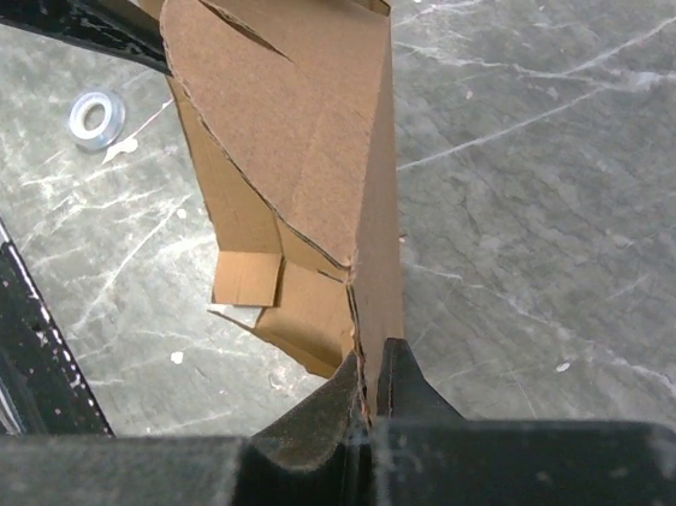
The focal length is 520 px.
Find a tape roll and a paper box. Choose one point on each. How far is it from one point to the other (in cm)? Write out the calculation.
Tape roll: at (93, 138), depth: about 40.9 cm
Paper box: at (280, 63), depth: about 12.4 cm
Gap in the image plane: about 22.6 cm
Depth gap = 40.9 - 12.4 = 28.5 cm
Straight-line distance = sqrt(gap in the image plane^2 + depth gap^2) = sqrt(22.6^2 + 28.5^2) = 36.4 cm
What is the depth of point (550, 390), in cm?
31.1
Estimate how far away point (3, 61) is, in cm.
45.7
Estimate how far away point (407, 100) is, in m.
0.360
